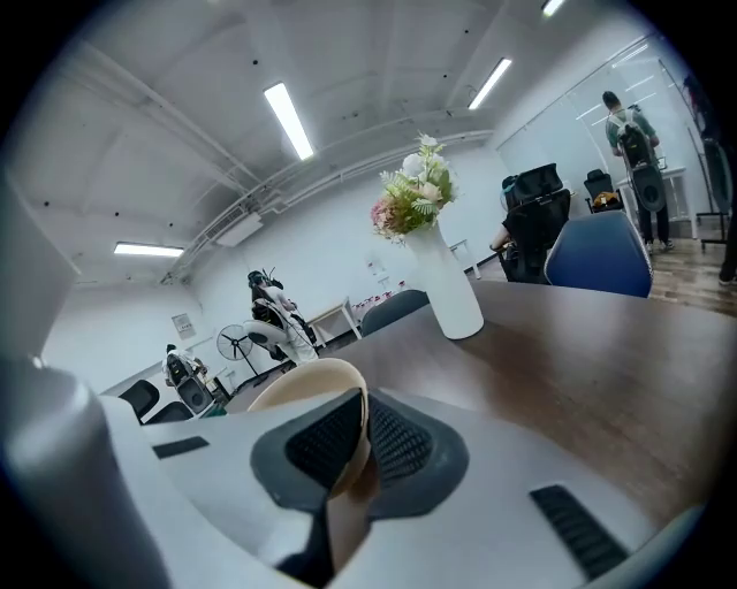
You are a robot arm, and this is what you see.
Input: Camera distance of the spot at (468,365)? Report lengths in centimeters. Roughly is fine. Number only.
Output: 25
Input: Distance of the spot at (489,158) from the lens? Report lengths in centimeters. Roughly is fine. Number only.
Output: 290
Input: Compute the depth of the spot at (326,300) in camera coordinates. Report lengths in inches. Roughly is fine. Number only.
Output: 126
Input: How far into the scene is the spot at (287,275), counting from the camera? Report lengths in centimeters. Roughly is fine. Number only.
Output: 314
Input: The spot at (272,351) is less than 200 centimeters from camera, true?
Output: No.
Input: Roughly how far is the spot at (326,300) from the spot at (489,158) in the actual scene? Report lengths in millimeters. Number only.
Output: 4956
